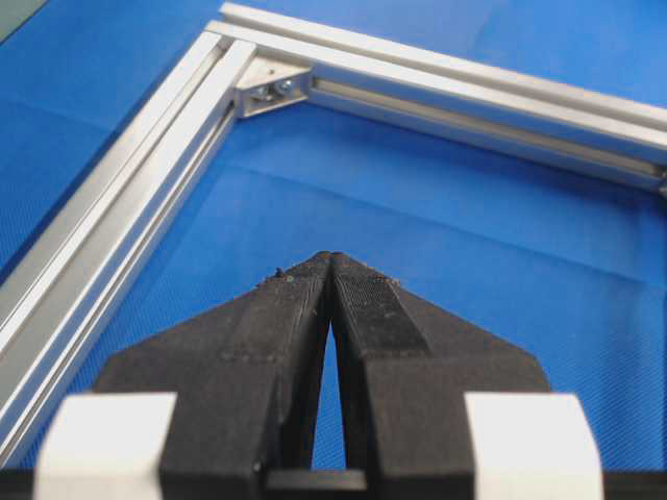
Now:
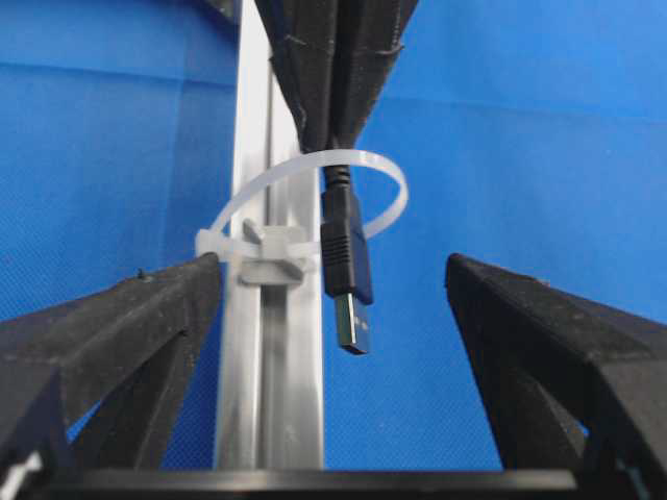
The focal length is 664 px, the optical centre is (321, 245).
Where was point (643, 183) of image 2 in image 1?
out of view
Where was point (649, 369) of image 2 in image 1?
on the gripper
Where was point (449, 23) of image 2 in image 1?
out of view
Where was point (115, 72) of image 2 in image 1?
[601, 269]
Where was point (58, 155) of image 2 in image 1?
[559, 340]
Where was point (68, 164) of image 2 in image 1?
[567, 350]
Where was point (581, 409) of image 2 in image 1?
on the gripper
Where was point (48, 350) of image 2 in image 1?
on the gripper
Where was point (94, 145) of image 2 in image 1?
[589, 337]
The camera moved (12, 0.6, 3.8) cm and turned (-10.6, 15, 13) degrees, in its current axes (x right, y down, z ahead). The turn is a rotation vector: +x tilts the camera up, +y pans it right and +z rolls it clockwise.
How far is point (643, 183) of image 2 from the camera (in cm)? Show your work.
Match in image 1: out of view, so can't triangulate
Depth by eye: about 28.3 cm
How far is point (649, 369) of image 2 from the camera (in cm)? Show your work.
Match in image 1: it moves with the camera, so can't triangulate
Depth by eye: about 8.1 cm
